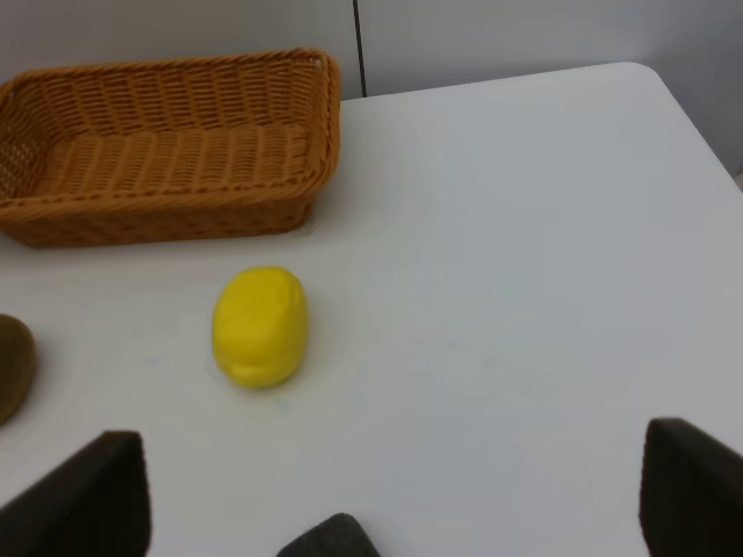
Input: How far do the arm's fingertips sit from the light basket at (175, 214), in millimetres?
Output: around 430 millimetres
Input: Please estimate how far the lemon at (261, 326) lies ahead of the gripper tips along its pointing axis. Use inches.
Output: around 11 inches
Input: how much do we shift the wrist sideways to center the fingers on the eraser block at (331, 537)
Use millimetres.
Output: left by 24 millimetres
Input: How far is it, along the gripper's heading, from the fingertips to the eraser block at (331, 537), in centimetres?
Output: around 19 centimetres
